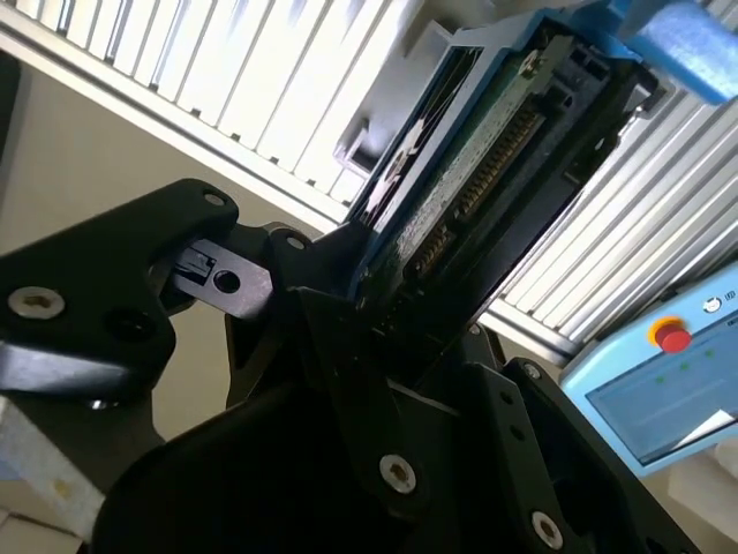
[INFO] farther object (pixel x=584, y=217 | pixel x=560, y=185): pixel x=584, y=217
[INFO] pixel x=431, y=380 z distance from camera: 0.111 meters
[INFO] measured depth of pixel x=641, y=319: 0.469 meters
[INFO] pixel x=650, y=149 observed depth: 0.419 meters
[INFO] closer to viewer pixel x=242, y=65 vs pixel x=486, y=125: pixel x=486, y=125
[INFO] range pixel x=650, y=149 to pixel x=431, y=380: 0.420 meters
